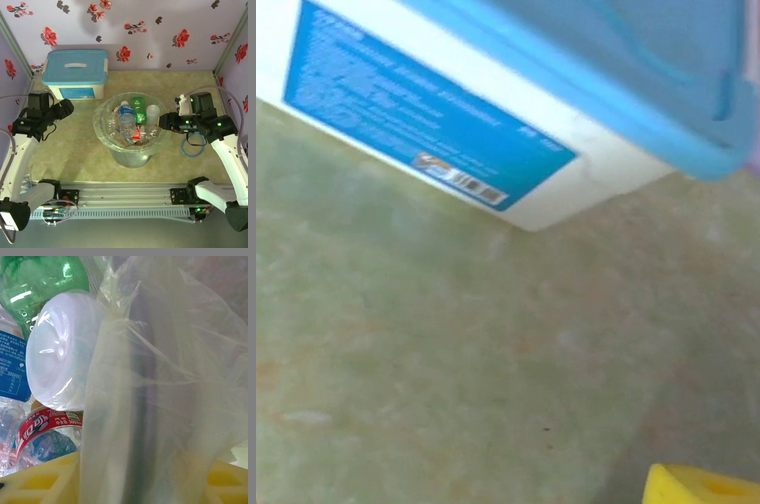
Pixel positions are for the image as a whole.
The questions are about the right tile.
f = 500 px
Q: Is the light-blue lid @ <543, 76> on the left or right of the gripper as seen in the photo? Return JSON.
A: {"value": "right"}
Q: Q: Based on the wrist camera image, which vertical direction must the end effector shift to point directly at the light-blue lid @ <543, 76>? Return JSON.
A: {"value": "up"}
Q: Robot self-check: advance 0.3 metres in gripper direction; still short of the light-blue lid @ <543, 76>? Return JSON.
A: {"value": false}
